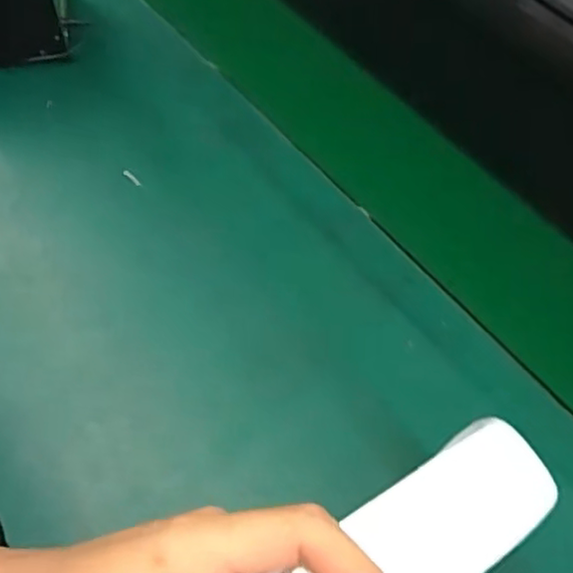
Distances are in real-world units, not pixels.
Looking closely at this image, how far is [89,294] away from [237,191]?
0.520 feet

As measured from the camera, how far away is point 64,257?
560 mm

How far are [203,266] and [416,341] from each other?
0.623 ft

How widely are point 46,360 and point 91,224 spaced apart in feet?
0.426

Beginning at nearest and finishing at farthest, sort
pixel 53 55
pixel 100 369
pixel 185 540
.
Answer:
pixel 185 540 → pixel 100 369 → pixel 53 55

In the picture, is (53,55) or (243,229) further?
(53,55)

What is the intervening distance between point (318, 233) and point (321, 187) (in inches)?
1.79

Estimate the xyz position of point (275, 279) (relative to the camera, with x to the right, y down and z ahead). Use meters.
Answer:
(-0.010, -0.007, 0.553)

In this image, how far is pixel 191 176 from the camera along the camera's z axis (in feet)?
1.981

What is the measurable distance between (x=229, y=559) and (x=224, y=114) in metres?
0.489

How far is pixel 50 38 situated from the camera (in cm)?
64.8

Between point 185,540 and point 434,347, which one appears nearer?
point 185,540

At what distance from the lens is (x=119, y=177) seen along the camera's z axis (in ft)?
1.966

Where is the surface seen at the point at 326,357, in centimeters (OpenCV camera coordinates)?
(3.1, 5.6, 52.7)

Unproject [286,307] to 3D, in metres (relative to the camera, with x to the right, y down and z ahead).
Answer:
(-0.001, 0.017, 0.544)

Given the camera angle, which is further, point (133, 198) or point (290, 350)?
point (133, 198)

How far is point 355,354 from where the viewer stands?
0.524 metres

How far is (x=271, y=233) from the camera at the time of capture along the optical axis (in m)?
0.567

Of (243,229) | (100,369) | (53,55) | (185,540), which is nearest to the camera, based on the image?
(185,540)

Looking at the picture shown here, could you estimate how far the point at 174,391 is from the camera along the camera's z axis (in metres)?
0.515

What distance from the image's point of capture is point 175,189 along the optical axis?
0.597m

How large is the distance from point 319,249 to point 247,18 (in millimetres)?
430

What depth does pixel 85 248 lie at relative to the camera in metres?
0.565
